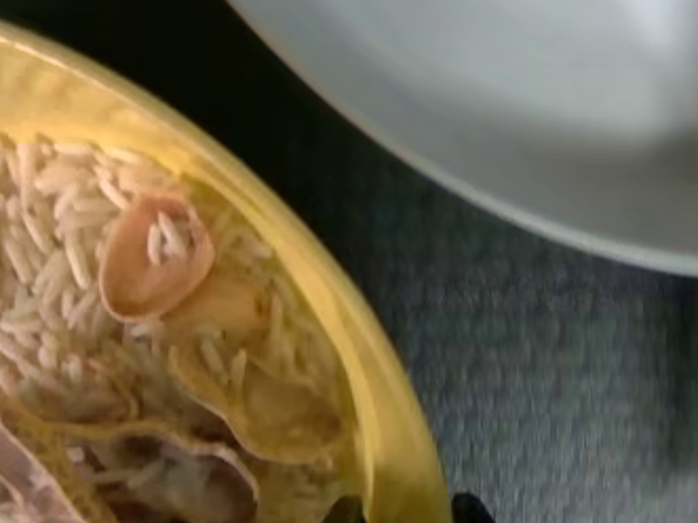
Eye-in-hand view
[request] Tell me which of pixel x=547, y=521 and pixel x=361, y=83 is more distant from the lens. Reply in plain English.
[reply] That's pixel x=547, y=521.
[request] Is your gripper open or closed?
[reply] Your gripper looks open, as there is a gap between the two dark tips at the bottom edge.
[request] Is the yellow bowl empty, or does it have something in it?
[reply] It has rice-like grains and some shell-like pieces in it.
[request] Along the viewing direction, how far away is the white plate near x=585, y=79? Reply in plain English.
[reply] 11.3 cm.
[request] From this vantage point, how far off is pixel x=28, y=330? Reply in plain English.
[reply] Approximately 11.5 cm.
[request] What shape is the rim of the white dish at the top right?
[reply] The part of its rim in view is curved, as if the dish is round.
